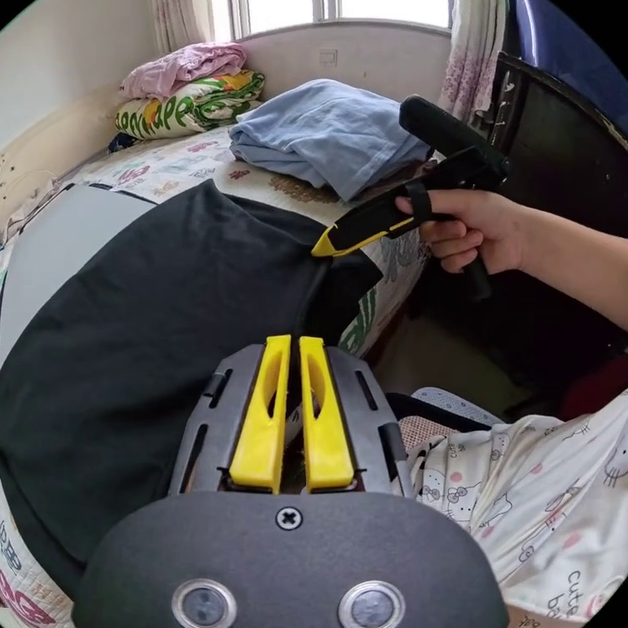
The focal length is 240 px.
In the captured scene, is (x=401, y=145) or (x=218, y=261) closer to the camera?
(x=218, y=261)

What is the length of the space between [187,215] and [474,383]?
135.5cm

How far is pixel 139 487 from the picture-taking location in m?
0.173

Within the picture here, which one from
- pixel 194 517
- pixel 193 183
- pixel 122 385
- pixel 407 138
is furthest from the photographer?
pixel 193 183

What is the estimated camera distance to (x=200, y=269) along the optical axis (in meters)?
0.351

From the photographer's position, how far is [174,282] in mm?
336

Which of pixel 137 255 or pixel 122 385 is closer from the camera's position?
pixel 122 385

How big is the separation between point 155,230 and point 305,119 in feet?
1.627

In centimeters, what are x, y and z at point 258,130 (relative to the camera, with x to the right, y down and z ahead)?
(-15.1, -54.8, 57.3)

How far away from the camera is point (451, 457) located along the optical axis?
233 mm

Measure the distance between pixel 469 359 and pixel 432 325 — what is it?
27.2cm

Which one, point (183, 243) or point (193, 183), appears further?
point (193, 183)

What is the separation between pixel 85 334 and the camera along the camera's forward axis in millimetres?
277

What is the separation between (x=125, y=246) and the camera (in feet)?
1.259

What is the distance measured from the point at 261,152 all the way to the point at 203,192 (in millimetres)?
239

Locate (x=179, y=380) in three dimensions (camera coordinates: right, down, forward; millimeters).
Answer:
(-162, 79, 249)

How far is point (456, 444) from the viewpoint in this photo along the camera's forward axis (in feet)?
0.839

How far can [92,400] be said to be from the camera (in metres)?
0.216

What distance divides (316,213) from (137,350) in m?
0.440

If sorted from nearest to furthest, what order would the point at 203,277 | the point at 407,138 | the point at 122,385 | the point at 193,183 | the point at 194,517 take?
the point at 194,517, the point at 122,385, the point at 203,277, the point at 407,138, the point at 193,183

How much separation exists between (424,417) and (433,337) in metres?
0.723

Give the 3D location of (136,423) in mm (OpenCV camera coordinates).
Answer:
(-211, 128, 212)

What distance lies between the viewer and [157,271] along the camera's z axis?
352 millimetres
